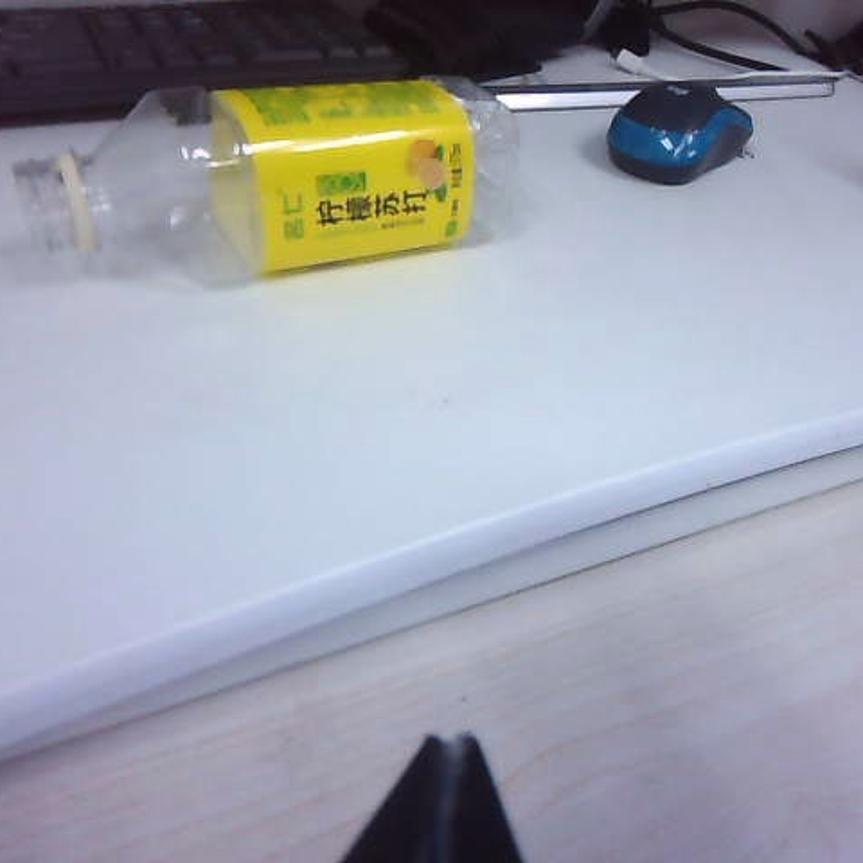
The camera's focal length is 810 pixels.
> Hey, quick question: would the blue-black mouse be too wide for the gripper if the fingers open to 4 in? Reply YES or NO.
NO
> Seen from the wrist camera, is moving the dark keyboard located at (18, 63) toward the blue-black mouse a move to the right or to the left?
Right
